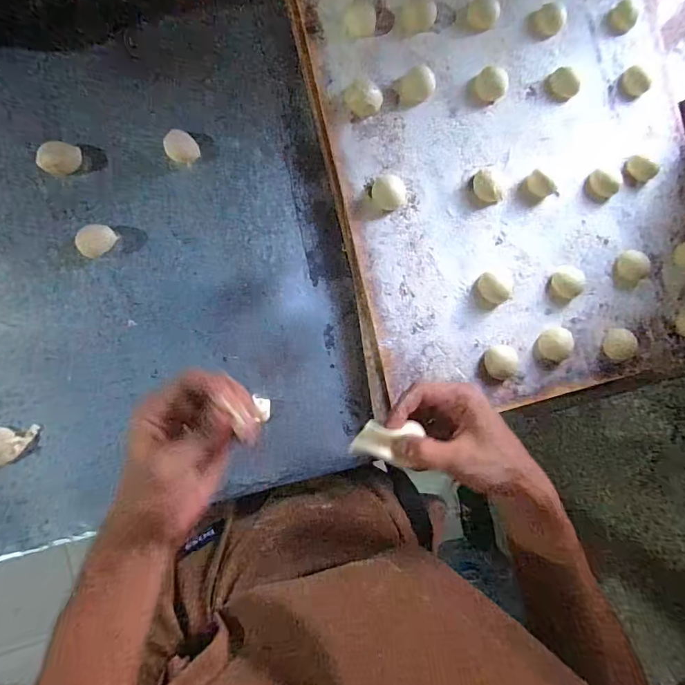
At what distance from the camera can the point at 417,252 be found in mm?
454

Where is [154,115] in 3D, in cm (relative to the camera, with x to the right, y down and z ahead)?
(-20.1, -24.5, 44.2)

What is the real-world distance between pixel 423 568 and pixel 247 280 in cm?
31.0

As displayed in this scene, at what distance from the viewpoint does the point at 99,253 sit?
427 millimetres

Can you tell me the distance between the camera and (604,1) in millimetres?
481

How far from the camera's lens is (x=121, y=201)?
43.5 cm

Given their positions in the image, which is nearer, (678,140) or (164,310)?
(164,310)

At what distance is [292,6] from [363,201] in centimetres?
23.0

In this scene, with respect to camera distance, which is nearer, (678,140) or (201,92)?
(201,92)

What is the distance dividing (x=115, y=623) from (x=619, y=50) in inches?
29.46

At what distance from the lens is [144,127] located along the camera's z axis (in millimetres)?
440

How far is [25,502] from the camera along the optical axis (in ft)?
1.42

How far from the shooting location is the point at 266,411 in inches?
18.01

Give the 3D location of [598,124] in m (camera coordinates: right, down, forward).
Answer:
(0.307, -0.262, 0.482)

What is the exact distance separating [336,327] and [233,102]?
27.5 cm

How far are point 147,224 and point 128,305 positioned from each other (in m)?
0.09

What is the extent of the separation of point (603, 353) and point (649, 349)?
5.9 centimetres

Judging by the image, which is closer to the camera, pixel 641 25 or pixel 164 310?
pixel 164 310

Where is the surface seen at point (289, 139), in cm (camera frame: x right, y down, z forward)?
(-5.9, -22.6, 45.5)

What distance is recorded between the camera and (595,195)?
481mm

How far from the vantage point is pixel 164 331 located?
446 mm
